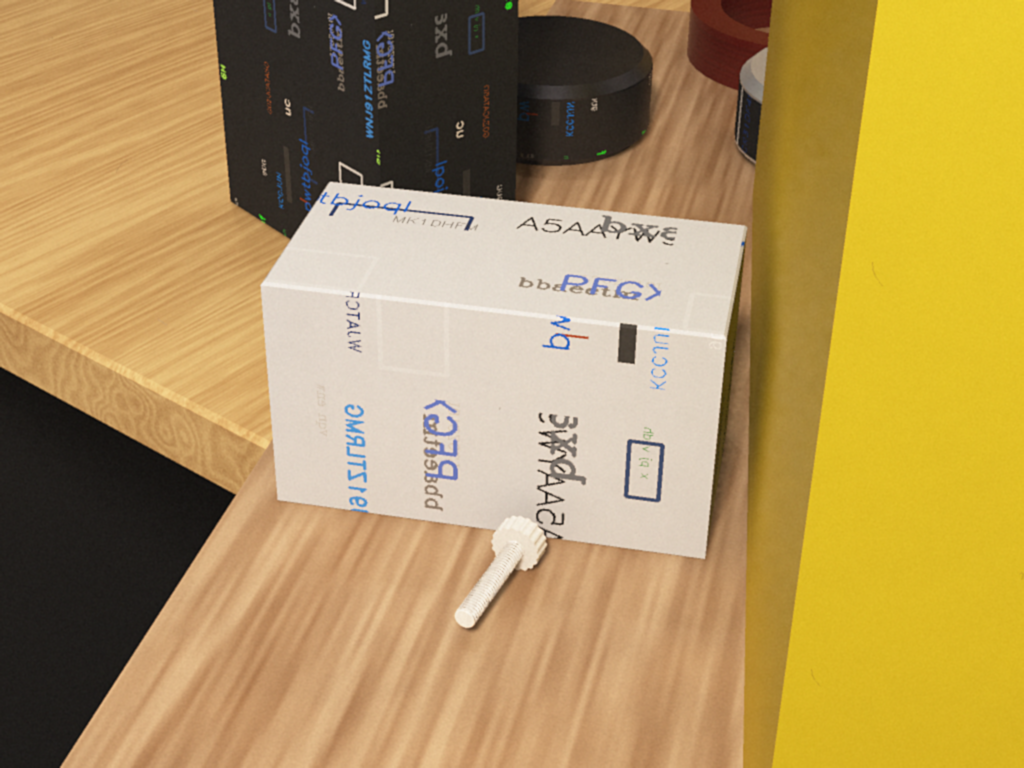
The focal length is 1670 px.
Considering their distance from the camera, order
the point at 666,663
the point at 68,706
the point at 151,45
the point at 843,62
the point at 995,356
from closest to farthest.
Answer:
1. the point at 995,356
2. the point at 843,62
3. the point at 666,663
4. the point at 151,45
5. the point at 68,706

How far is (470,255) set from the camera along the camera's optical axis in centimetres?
46.6

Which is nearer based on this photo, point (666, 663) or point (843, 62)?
point (843, 62)

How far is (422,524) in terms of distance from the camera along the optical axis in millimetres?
485

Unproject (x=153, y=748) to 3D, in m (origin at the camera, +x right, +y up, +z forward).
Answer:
(-0.088, -0.089, 0.409)

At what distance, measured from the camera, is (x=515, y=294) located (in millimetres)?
448

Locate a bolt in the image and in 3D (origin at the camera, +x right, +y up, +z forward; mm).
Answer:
[510,553], at (0, -46, 458)

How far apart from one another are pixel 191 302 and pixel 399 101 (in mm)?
105

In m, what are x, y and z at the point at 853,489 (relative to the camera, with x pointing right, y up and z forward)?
(0.056, -0.017, 0.274)

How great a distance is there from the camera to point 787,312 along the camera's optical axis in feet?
1.23

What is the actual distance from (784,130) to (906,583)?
0.658 feet

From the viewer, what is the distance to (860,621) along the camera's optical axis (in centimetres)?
28.9

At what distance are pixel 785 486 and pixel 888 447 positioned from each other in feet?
0.22

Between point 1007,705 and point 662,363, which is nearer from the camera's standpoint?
point 1007,705

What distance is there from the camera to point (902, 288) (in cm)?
25.3

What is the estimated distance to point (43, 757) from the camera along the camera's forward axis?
1.16 m

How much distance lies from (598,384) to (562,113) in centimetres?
24.4

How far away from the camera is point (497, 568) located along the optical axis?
1.486ft
